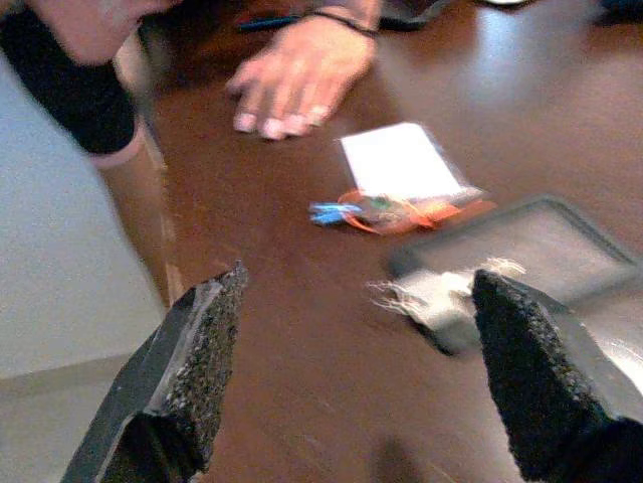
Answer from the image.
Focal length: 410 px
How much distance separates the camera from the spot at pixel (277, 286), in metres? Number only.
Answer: 0.219
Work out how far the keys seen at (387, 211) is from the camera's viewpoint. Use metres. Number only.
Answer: 0.251
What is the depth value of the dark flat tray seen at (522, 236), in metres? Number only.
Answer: 0.215
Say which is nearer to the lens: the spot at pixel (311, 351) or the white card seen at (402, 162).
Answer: spot at pixel (311, 351)
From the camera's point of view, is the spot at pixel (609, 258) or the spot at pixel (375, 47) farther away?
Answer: spot at pixel (375, 47)
